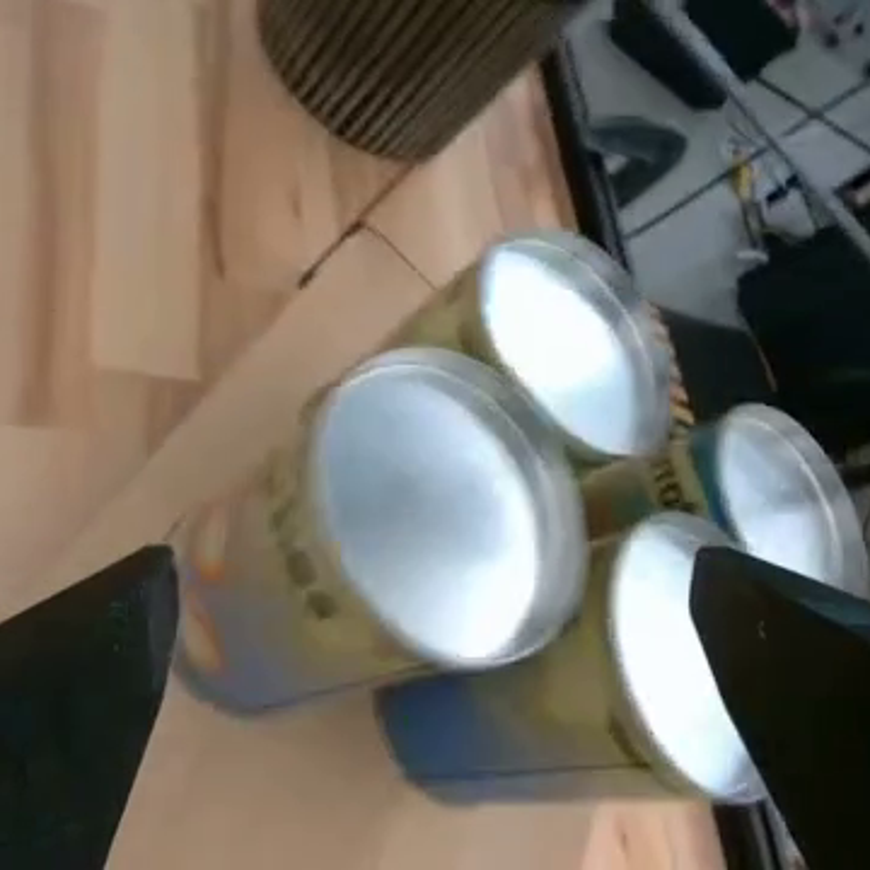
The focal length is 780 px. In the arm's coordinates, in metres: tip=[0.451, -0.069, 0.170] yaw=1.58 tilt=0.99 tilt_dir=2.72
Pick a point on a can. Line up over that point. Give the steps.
Can: at (383, 566)
Where the gripper would land: (107, 729)
Gap right in the picture ≈ 0.010 m
Gap up in the picture ≈ 0.013 m
Picture right, in the arm's axes = (cos(yaw), sin(yaw)) = (cos(1.58), sin(1.58)) = (-0.009, 1.000)
Picture up, in the arm's axes = (-sin(yaw), cos(yaw)) = (-1.000, -0.009)
Move = gap right × picture right + gap up × picture up = 0.010 × (-0.009, 1.000) + 0.013 × (-1.000, -0.009) = (-0.013, 0.010) m
New position = tip + move = (0.451, -0.069) + (-0.013, 0.010) = (0.438, -0.059) m
Length of the move = √((-0.013)² + 0.010²) = 0.016 m
Lined up to begin with (within 0.02 m)? 0.016 < 0.02, so yes
